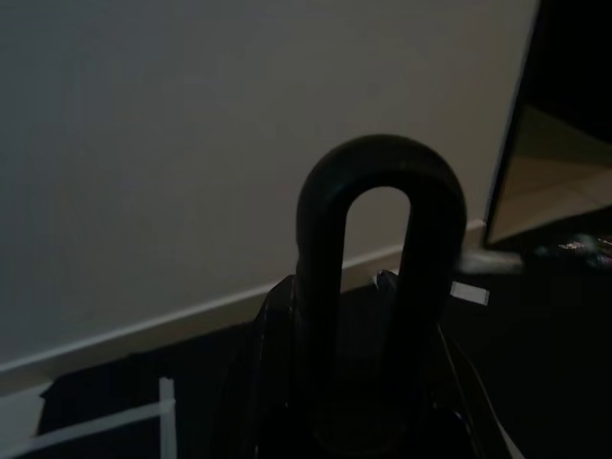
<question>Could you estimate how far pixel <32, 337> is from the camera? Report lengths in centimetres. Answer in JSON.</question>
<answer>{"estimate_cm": 78.4}</answer>
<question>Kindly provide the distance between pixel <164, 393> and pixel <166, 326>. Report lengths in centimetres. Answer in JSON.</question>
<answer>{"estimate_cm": 14.0}</answer>
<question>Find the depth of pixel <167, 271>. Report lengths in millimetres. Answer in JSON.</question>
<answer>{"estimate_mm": 779}</answer>
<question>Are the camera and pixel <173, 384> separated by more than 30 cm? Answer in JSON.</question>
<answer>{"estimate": true}</answer>
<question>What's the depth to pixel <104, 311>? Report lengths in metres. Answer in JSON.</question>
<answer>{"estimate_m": 0.798}</answer>
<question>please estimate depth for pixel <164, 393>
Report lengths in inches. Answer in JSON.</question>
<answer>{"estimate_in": 30.3}</answer>
